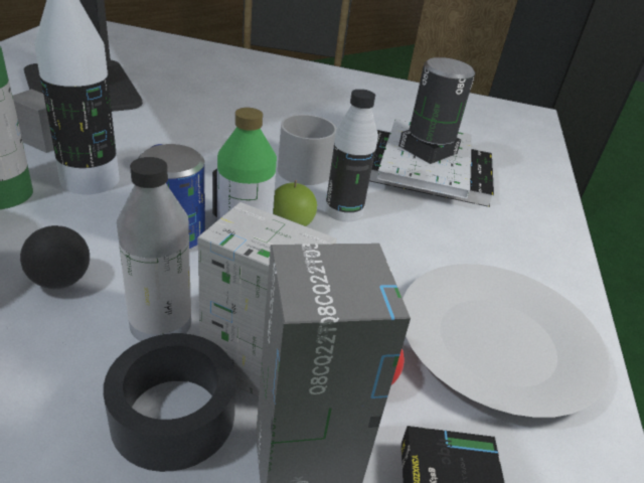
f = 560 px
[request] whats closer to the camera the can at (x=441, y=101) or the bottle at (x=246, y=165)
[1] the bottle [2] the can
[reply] [1]
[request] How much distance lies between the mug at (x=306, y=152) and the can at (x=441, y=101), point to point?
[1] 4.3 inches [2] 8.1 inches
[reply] [2]
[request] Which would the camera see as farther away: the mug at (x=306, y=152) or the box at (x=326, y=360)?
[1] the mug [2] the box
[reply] [1]
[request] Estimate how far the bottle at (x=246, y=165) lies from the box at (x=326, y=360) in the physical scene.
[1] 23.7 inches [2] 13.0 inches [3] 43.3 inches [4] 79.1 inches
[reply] [2]
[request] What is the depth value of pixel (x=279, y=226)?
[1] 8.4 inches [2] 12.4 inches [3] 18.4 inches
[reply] [3]
